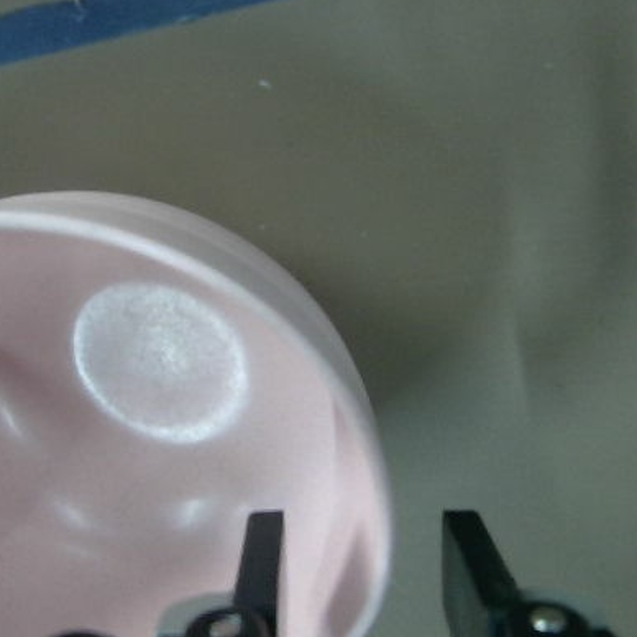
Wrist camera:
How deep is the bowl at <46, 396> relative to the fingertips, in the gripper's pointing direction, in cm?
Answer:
The approach depth from the fingertips to the bowl at <46, 396> is about 4.1 cm.
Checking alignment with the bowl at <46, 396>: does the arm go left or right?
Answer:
Relative to the gripper, the bowl at <46, 396> is on the left.
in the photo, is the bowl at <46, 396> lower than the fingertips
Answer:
No.
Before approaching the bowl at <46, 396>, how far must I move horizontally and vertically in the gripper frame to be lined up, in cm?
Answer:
In the gripper's frame, pointing the fingers straight at the bowl at <46, 396> calls for a shift of 8.1 cm left and 2.4 cm up.
